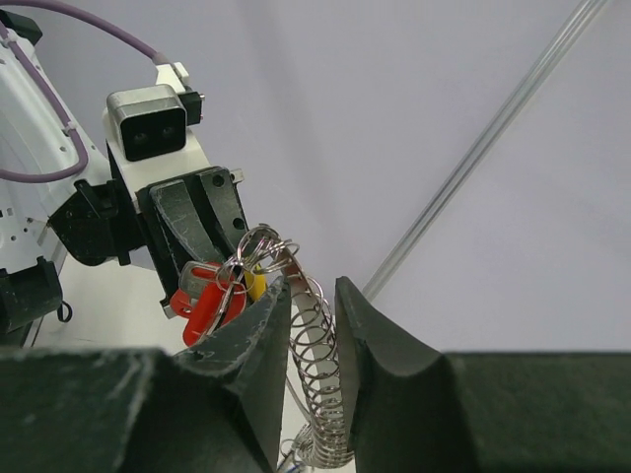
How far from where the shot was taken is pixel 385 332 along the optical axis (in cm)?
9.1

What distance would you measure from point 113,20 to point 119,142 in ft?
1.58

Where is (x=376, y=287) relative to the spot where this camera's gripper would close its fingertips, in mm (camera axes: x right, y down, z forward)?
(163, 114, 904)

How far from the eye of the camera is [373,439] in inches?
2.50

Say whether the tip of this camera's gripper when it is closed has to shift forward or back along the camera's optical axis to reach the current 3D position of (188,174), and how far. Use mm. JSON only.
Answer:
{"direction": "forward", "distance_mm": 108}

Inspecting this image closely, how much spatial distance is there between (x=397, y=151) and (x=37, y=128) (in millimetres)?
680

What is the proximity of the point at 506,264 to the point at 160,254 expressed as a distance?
0.71 m

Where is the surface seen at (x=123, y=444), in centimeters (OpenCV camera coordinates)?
(-1.5, 1.6, 3.0)

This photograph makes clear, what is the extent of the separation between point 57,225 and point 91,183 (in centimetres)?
5.2

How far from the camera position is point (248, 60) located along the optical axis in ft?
2.19

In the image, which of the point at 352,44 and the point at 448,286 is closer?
the point at 352,44

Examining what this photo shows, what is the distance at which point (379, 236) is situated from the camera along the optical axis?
983 mm

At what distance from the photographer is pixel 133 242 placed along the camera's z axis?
350 millimetres

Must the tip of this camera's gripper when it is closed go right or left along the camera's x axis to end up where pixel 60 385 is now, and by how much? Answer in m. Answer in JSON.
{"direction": "left", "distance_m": 0.020}

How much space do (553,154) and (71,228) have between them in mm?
826

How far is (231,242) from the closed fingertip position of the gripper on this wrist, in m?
0.11

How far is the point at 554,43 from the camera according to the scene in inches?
31.33

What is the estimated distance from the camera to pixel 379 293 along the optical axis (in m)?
1.05

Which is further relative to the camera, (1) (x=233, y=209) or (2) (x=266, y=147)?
(2) (x=266, y=147)

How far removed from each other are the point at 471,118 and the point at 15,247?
2.835 feet

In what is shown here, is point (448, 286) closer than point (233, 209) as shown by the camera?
No

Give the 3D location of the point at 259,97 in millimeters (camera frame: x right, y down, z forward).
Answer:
(-106, -263, 709)

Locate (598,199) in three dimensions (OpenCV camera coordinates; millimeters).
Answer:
(495, -70, 666)

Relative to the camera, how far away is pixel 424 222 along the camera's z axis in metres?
0.97

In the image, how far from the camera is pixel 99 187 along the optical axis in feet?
1.12

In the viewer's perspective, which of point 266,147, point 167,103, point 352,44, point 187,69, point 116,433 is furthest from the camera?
point 266,147

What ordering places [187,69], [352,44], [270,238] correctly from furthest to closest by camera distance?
1. [352,44]
2. [187,69]
3. [270,238]
